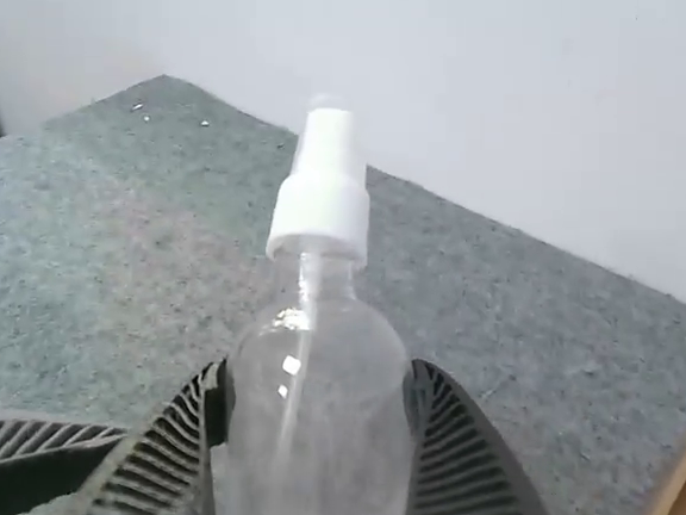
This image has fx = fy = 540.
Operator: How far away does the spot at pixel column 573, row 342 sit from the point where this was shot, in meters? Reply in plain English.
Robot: Looking through the camera, the spot at pixel column 573, row 342 is about 0.371 m away.
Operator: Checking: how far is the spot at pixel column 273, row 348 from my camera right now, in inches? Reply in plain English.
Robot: From the viewpoint of this photo, the spot at pixel column 273, row 348 is 4.9 in away.
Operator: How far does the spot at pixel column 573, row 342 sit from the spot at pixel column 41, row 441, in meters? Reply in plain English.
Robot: The distance from the spot at pixel column 41, row 441 to the spot at pixel column 573, row 342 is 0.333 m.
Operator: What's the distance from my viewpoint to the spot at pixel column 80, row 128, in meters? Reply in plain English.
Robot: The distance from the camera to the spot at pixel column 80, row 128 is 0.537 m.
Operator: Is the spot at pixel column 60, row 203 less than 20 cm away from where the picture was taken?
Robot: nope
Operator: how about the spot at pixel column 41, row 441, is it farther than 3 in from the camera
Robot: yep
